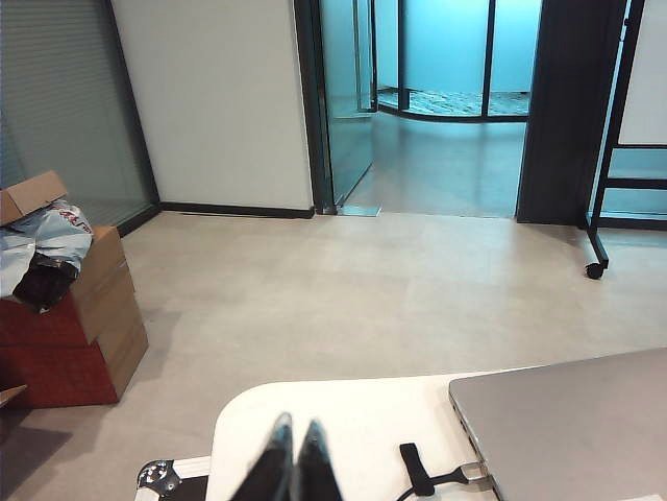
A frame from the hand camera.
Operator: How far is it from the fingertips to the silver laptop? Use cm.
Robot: The fingertips are 34.3cm from the silver laptop.
